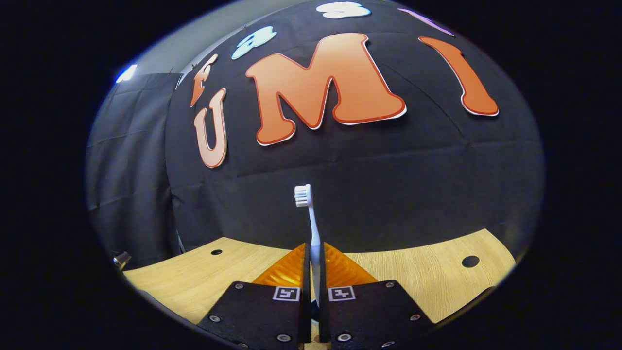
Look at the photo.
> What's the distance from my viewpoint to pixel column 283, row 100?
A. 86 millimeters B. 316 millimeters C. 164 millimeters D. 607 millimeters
B
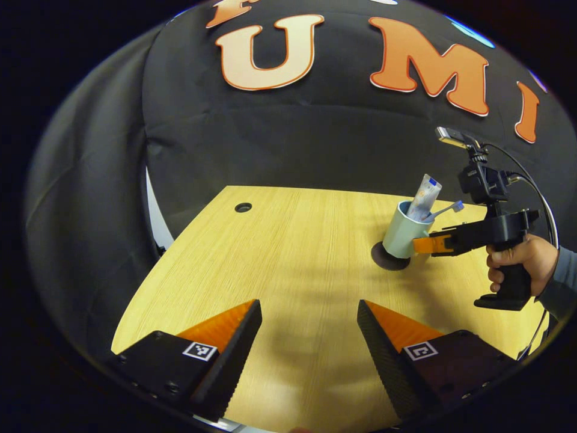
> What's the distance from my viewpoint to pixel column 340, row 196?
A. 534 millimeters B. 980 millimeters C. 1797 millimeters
A
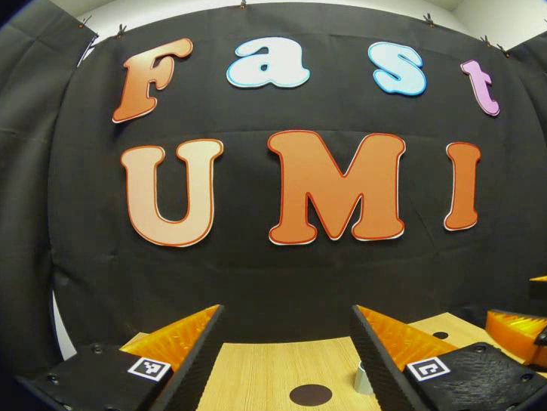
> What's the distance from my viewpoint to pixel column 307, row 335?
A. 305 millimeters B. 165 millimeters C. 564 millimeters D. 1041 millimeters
C
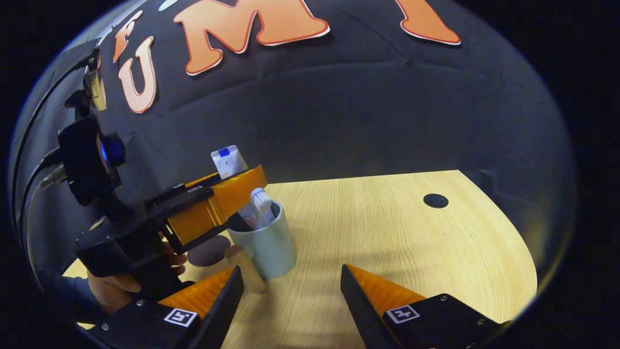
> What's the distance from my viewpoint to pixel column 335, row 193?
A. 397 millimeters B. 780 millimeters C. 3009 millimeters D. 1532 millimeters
A
